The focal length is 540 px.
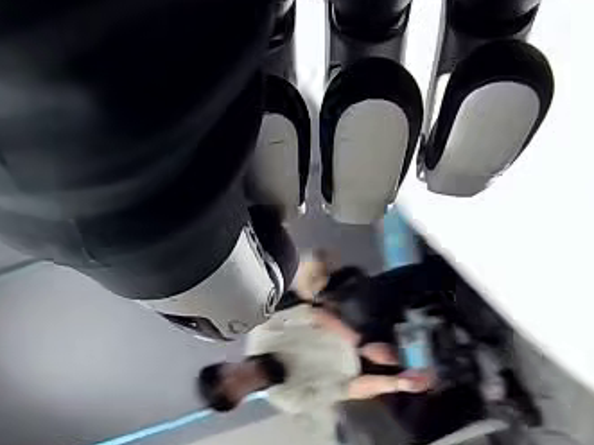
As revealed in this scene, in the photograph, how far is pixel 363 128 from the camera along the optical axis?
0.109m

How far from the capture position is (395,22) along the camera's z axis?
113 millimetres

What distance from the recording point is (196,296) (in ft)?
0.315

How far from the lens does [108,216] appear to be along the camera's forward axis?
0.225ft

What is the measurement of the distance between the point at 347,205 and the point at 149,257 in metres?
0.061

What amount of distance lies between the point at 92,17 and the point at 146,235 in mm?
31

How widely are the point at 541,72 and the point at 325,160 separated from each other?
4.4 centimetres

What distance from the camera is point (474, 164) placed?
0.409 ft

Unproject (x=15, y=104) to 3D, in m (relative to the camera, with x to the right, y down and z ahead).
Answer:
(-0.028, -0.011, 0.054)

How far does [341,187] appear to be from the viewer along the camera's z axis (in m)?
0.122

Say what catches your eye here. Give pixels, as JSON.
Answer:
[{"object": "seated person", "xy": [284, 363]}]

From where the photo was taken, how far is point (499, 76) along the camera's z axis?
10.7 centimetres

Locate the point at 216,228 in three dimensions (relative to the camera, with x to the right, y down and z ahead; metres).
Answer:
(-0.012, 0.001, 0.082)

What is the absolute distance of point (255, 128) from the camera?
8.0 centimetres
